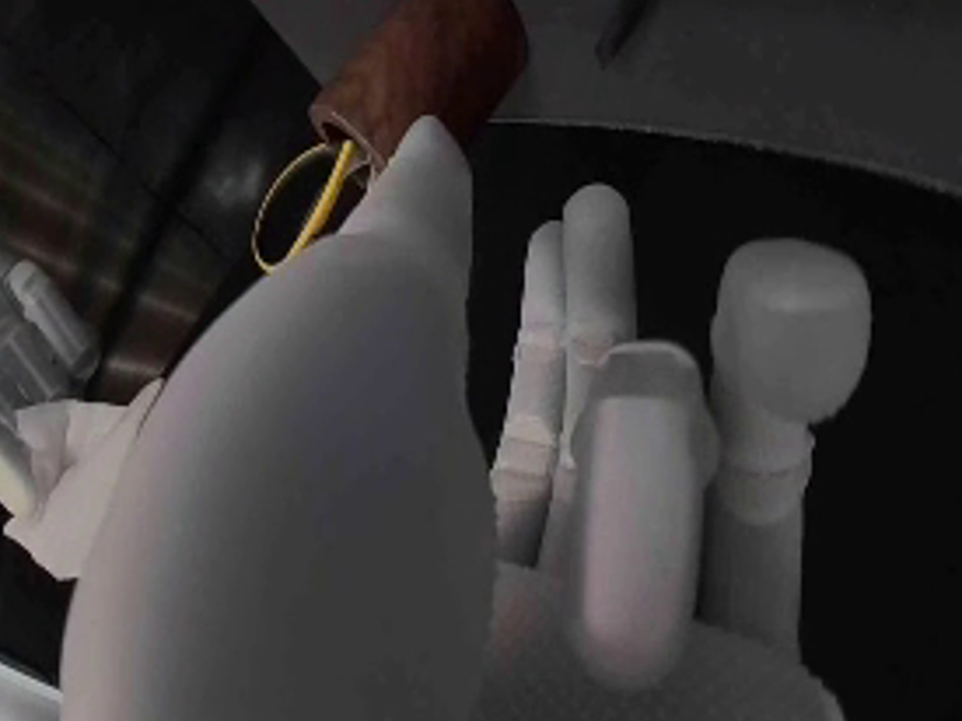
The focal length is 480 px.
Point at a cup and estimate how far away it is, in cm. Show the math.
Location: (428, 57)
Edges: (375, 30), (486, 122)
Apparent size = sqrt((486 - 375)^2 + (122 - 30)^2) = 144 px
Real size ≈ 8.1 cm
Depth = focal length * real size / apparent size = 480 * 8.1 / 144 = 27.0 cm
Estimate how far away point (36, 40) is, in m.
0.727
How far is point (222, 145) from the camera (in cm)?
101.7
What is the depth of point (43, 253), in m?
0.903
